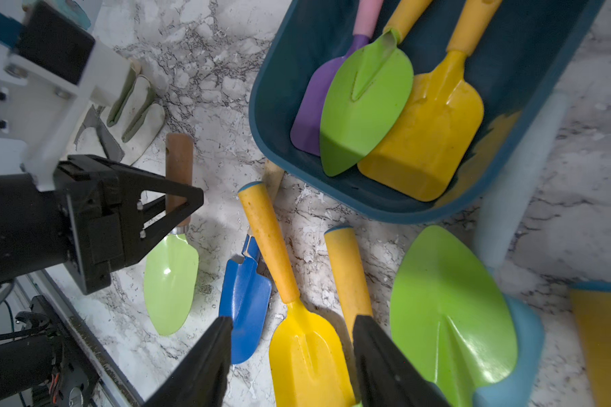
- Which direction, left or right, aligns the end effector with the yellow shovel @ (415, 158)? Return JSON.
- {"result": "right"}
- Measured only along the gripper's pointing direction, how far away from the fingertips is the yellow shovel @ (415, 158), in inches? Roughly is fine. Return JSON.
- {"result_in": 4}
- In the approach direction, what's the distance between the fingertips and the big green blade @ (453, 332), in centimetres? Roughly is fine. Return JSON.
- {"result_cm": 4}
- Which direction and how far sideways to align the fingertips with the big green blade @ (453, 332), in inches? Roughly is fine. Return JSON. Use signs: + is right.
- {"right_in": 4}
